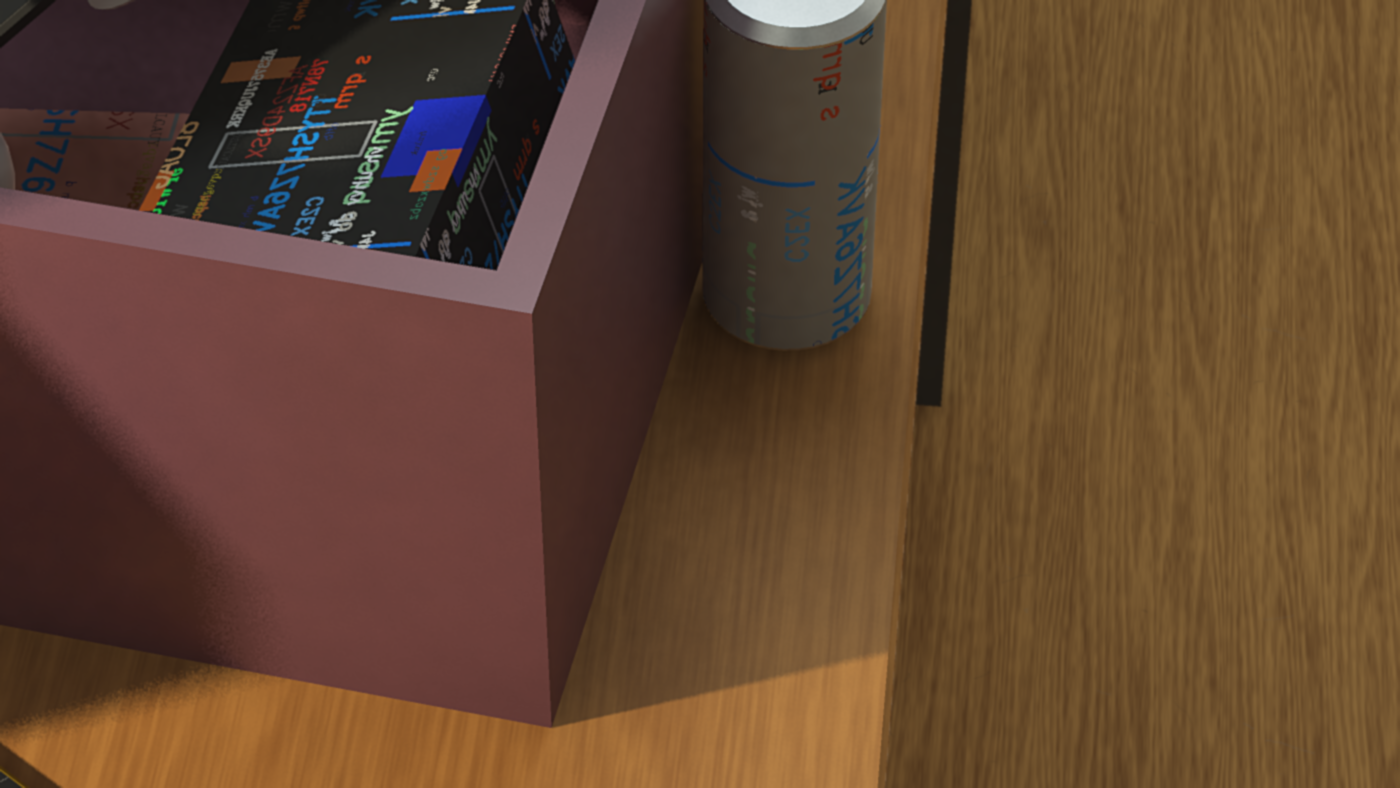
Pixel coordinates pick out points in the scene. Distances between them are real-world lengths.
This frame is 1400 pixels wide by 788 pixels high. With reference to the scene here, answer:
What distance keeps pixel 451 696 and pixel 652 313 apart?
0.436 ft

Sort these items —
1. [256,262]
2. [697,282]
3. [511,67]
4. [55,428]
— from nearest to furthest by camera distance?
1. [256,262]
2. [55,428]
3. [511,67]
4. [697,282]

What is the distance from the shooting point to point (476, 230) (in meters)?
1.016

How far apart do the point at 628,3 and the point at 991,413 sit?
3.766ft

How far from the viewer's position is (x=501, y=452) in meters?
0.935

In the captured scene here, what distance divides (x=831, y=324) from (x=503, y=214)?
126mm

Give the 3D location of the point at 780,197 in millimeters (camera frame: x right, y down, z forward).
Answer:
(24, -58, 1064)

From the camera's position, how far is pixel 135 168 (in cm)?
114.2

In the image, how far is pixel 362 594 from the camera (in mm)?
994

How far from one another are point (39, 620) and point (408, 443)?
0.520ft

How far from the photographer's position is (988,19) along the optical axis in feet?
7.646

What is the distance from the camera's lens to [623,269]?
1.008 m

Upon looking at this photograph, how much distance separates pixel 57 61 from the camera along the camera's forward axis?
1.203 metres

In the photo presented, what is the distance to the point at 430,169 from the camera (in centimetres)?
100.6

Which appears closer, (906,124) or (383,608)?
(383,608)

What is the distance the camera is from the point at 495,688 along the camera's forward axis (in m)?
1.011

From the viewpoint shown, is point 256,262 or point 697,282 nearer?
point 256,262

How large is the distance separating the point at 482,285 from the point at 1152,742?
3.608 feet

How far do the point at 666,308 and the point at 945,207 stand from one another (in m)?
0.905

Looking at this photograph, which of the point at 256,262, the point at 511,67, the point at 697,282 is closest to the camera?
the point at 256,262

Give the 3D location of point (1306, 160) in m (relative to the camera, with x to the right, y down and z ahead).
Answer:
(0.378, -0.146, 2.242)

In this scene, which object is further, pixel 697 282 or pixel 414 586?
pixel 697 282

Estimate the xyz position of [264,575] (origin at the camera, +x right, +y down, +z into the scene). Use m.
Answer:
(-0.121, 0.050, 0.997)
